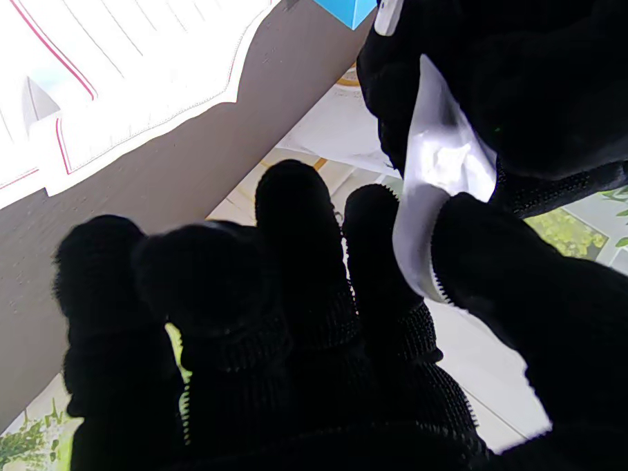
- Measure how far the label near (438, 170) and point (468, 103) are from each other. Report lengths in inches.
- 0.6 inches
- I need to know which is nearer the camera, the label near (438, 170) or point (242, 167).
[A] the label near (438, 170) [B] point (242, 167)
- A
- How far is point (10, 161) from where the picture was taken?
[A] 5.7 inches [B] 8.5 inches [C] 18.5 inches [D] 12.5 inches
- B
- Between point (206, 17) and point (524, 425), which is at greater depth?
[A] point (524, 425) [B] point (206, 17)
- A
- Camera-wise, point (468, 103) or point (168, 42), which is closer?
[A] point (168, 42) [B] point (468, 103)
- B
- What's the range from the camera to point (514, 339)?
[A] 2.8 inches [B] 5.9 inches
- A
